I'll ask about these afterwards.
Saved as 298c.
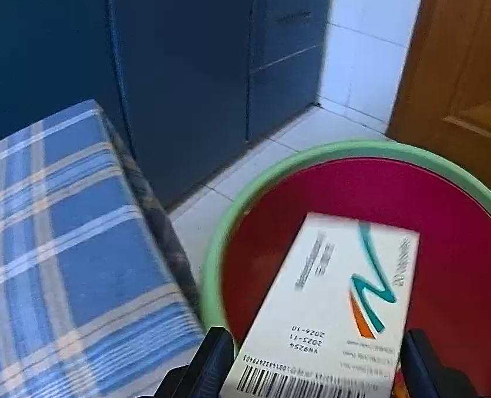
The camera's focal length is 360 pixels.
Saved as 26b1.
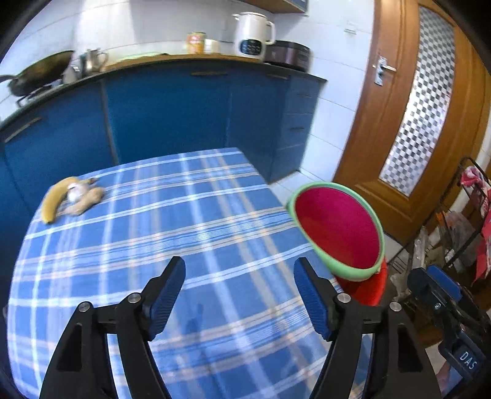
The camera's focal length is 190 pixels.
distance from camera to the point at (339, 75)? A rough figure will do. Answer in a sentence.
In camera coordinates, the point at (339, 75) has a depth of 88 cm.
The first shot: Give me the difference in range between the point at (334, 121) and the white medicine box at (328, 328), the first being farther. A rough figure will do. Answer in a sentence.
The front-to-back separation from the white medicine box at (328, 328) back to the point at (334, 121) is 118 cm.
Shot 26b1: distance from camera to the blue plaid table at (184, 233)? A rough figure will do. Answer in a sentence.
The z-distance from the camera to the blue plaid table at (184, 233) is 27 cm.
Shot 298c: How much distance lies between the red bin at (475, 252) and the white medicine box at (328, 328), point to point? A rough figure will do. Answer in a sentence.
Measured point to point, the red bin at (475, 252) and the white medicine box at (328, 328) are 23 cm apart.
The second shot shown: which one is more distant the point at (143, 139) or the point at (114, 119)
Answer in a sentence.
Comparing how far the point at (143, 139) and the point at (114, 119) are from the camera, the farther is the point at (143, 139).
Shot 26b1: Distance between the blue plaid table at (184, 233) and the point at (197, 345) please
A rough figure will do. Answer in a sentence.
The straight-line distance between the blue plaid table at (184, 233) and the point at (197, 345) is 16 cm.
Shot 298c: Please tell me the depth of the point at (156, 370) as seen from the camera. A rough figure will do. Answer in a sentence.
The point at (156, 370) lies at roughly 15 cm from the camera.
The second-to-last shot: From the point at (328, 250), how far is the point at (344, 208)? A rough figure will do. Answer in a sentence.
The direct distance between the point at (328, 250) and the point at (344, 208) works out to 19 cm.
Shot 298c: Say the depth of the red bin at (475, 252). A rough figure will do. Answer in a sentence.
Along the camera's viewing axis, the red bin at (475, 252) is 26 cm out.
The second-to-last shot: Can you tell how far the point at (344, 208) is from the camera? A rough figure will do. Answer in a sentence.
Looking through the camera, the point at (344, 208) is about 30 cm away.
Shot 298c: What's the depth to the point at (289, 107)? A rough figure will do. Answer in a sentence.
Measured from the camera, the point at (289, 107) is 119 cm away.
